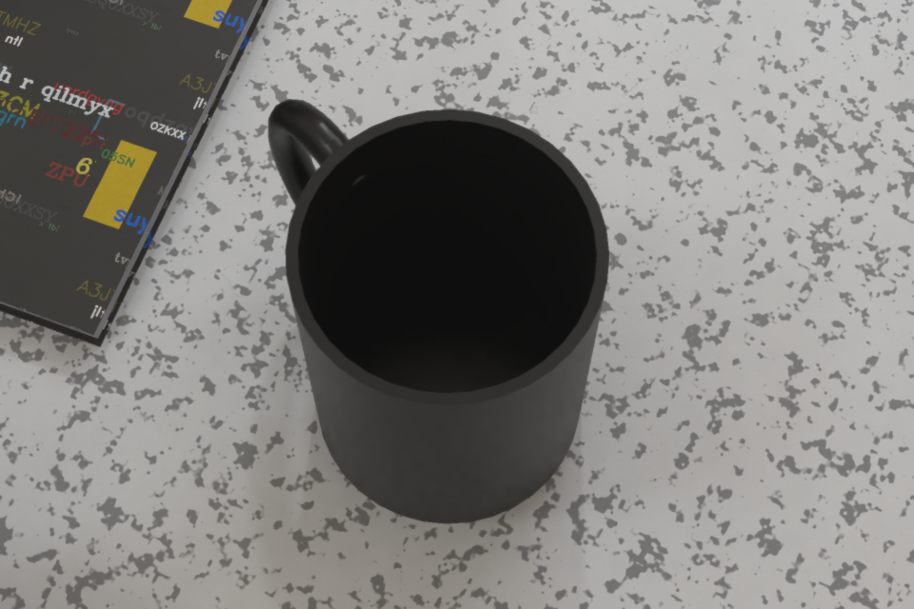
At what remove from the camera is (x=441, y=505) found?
1.559 ft

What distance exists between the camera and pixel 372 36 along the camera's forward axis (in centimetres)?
55.3

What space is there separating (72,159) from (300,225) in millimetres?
136

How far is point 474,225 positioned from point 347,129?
0.078 m

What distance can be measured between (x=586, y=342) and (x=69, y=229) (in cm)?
18.0

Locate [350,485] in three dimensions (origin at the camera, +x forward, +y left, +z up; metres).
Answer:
(0.496, 0.030, -0.052)

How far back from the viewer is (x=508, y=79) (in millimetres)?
547

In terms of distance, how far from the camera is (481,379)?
0.504 metres

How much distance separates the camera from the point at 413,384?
50.4 centimetres

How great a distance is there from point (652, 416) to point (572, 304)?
0.053 meters

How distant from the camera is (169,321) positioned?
1.692ft

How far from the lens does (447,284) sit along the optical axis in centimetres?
51.6

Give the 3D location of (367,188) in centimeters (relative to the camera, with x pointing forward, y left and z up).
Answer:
(44.5, 2.3, 3.0)

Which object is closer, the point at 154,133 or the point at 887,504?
the point at 887,504

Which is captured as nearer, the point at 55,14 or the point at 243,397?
the point at 243,397

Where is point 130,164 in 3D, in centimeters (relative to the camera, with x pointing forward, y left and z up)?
(52.3, 9.8, 4.2)

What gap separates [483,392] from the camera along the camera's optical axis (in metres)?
0.399

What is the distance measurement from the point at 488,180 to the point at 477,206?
1.8 cm

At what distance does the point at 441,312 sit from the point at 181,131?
0.318ft

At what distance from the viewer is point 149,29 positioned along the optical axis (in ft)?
1.774

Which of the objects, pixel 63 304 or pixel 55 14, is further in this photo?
pixel 55 14
